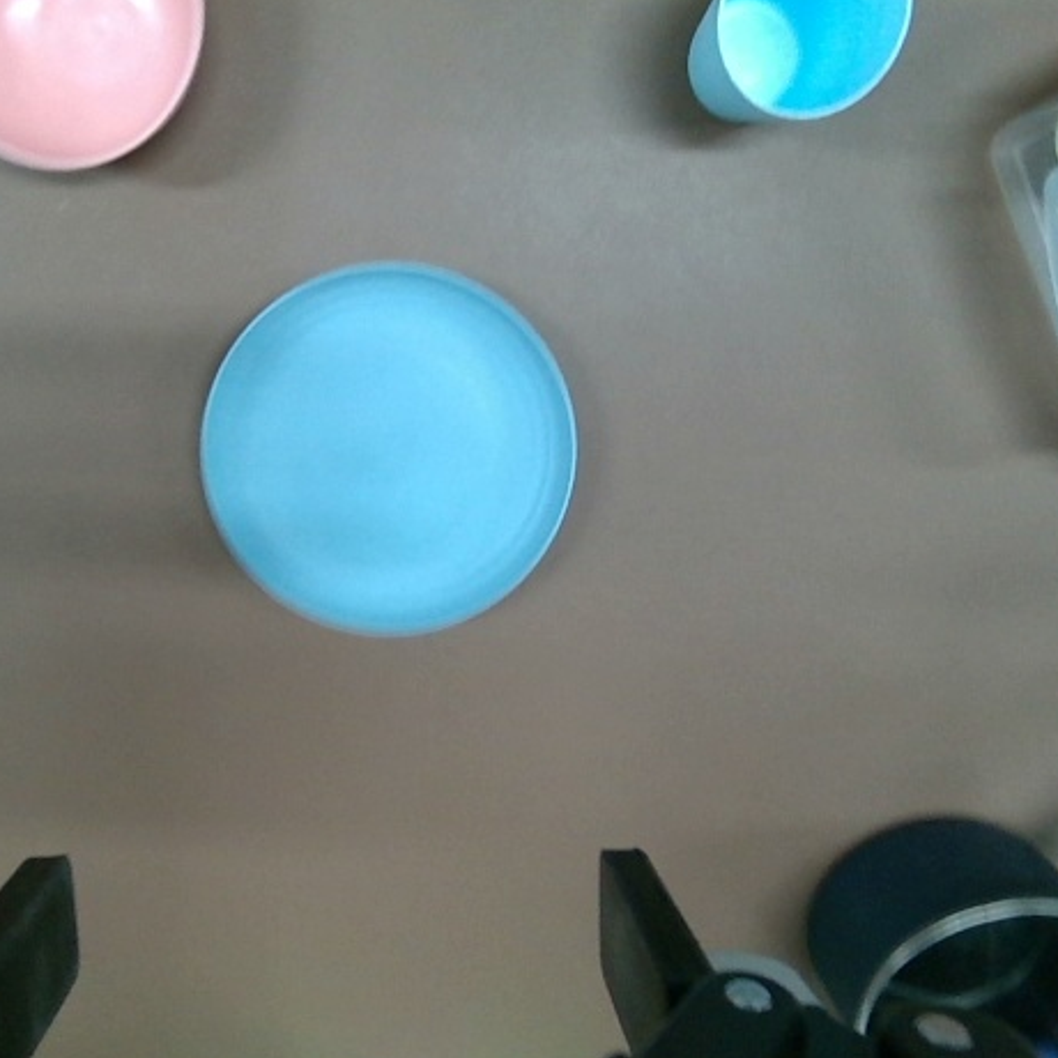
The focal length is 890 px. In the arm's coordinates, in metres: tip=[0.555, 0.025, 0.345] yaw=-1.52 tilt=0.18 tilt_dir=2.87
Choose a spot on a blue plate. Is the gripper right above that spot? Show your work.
Blue plate: pixel (389, 438)
Going straight down, the gripper lands at: (409, 468)
Gap right in the image ≈ -0.010 m
Gap up in the image ≈ 0.018 m
Image right, in the arm's axes = (cos(yaw), sin(yaw)) = (cos(-1.52), sin(-1.52)) = (0.051, -0.999)
Image up, in the arm's axes = (-sin(yaw), cos(yaw)) = (0.999, 0.051)
Move = gap right × image right + gap up × image up = -0.010 × (0.051, -0.999) + 0.018 × (0.999, 0.051) = (0.017, 0.011) m
New position = tip + move = (0.555, 0.025) + (0.017, 0.011) = (0.572, 0.036) m
Distance to move = √(0.017² + 0.011²) = 0.02025 m
Lined up (within 0.02 m)? 0.02025 ≥ 0.02, so no
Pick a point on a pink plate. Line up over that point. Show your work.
Pink plate: pixel (58, 77)
Going straight down, the gripper lands at: (409, 468)
Gap right in the image ≈ -0.173 m
Gap up in the image ≈ 0.200 m
Image right, in the arm's axes = (cos(yaw), sin(yaw)) = (cos(-1.52), sin(-1.52)) = (0.051, -0.999)
Image up, in the arm's axes = (-sin(yaw), cos(yaw)) = (0.999, 0.051)
Move = gap right × image right + gap up × image up = -0.173 × (0.051, -0.999) + 0.200 × (0.999, 0.051) = (0.191, 0.183) m
New position = tip + move = (0.555, 0.025) + (0.191, 0.183) = (0.746, 0.208) m
Distance to move = √(0.191² + 0.183²) = 0.265 m
Lined up before moving (within 0.02 m)? 0.265 ≥ 0.02, so no
